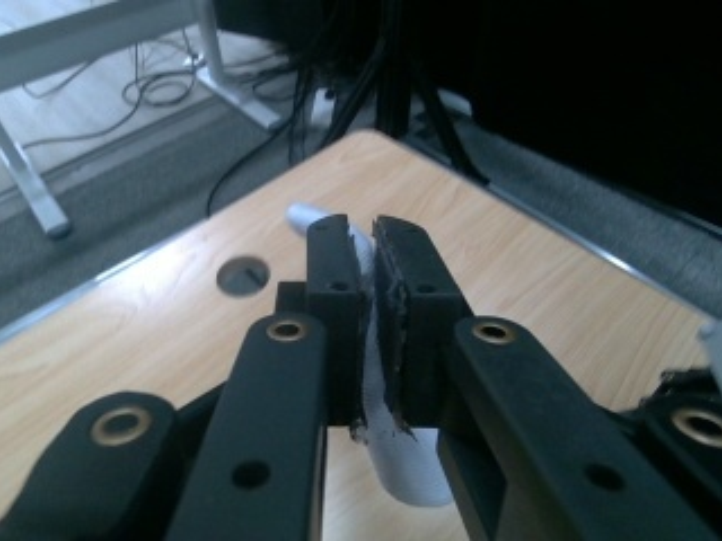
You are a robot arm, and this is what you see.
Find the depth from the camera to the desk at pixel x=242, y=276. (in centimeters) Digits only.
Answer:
44.9
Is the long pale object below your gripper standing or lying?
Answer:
Lying
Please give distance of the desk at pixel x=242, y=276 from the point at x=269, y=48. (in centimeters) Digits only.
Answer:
183.4
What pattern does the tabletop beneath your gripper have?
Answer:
Light wood grain
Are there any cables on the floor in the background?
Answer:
Yes, there are cables
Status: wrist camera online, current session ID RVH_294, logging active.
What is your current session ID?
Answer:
My current session ID is RVH_294.
